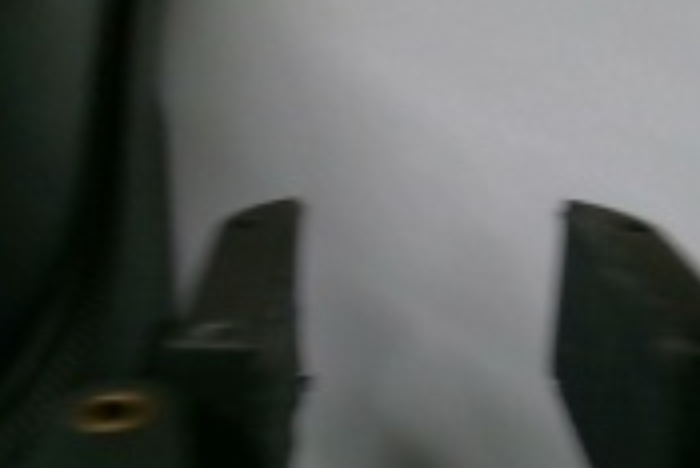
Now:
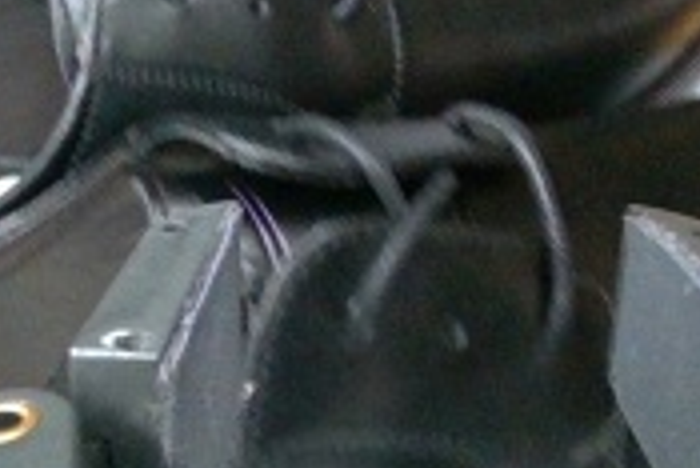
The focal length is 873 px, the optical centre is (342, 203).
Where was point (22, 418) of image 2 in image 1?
on the gripper
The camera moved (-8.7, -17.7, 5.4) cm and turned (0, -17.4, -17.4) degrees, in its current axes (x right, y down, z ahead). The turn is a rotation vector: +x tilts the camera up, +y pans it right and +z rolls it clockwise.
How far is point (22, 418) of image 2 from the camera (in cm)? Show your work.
In image 1: it moves with the camera, so can't triangulate
Depth by eye ~ 6.7 cm
